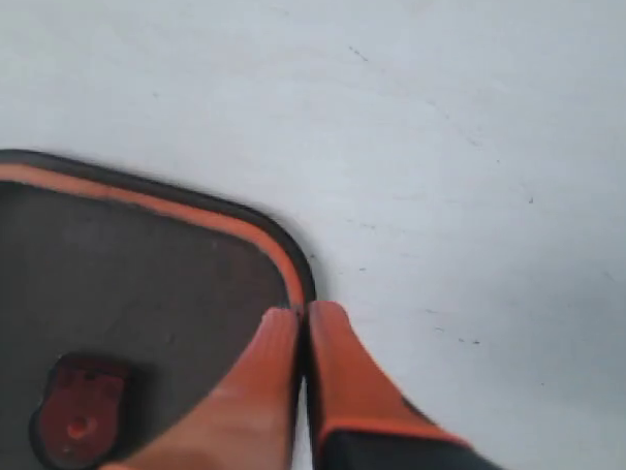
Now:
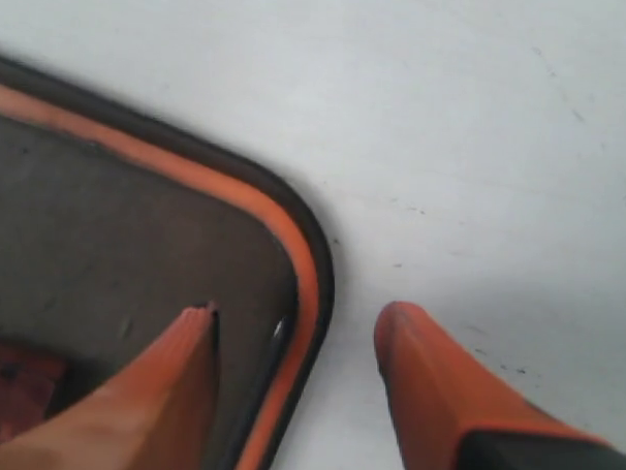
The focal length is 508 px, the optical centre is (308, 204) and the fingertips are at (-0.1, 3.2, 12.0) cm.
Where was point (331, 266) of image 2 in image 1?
[311, 275]
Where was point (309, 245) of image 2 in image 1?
[291, 260]
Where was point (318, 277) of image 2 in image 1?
[301, 284]
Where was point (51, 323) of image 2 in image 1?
[115, 338]
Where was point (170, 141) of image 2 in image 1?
[185, 198]
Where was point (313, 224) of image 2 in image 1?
[292, 245]
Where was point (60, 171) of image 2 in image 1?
[113, 229]
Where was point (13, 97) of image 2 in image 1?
[79, 184]
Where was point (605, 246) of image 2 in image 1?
[519, 235]
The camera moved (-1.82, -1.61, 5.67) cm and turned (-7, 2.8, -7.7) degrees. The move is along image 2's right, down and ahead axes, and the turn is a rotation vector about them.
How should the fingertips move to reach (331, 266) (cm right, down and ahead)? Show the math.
Same point in image 1: (311, 275)
Lens distortion: small
With the camera's turn undone = (311, 275) rotated by (7, -2.8, 7.7) degrees = (281, 211)
Parallax in y = 211 - 266 = -55 px
Pixels from centre = 211 - 204 = 7 px
Depth = (focal length * move down - pixels from centre * move ahead) / parallax = (508 * (-1.61) - 7 * 5.67) / (-55) = (-817.88 - 39.69) / (-55) = -857.57 / (-55) = 15.6 cm
Right of the camera = (x - centre x) * depth / focal length = (331 - 308) * 15.6 / 508 = 0.7 cm
Down from the camera = (y - centre y) * depth / focal length = (266 - 204) * 15.6 / 508 = 1.9 cm
From the fingertips = (right, down, depth) - fingertips = (0.7, 1.9, 15.6) - (-0.1, 3.2, 12.0) = (0.8, -1.3, 3.6) cm
Would closing now pinch that exact spot? no
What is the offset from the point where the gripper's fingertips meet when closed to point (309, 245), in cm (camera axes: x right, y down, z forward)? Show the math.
Same point in image 1: (291, 260)
Lens distortion: small
With the camera's turn undone = (291, 260) rotated by (7, -2.8, 7.7) degrees = (263, 194)
Parallax in y = 194 - 245 = -51 px
Pixels from centre = 194 - 204 = -10 px
Depth = (focal length * move down - pixels from centre * move ahead) / parallax = (508 * (-1.61) - (-10) * 5.67) / (-51) = (-817.88 - (-56.7)) / (-51) = -761.18 / (-51) = 14.9 cm
Right of the camera = (x - centre x) * depth / focal length = (309 - 308) * 14.9 / 508 = 0.0 cm
Down from the camera = (y - centre y) * depth / focal length = (245 - 204) * 14.9 / 508 = 1.2 cm
From the fingertips = (right, down, depth) - fingertips = (0.0, 1.2, 14.9) - (-0.1, 3.2, 12.0) = (0.1, -2.0, 2.9) cm
Would closing now pinch that exact spot? no
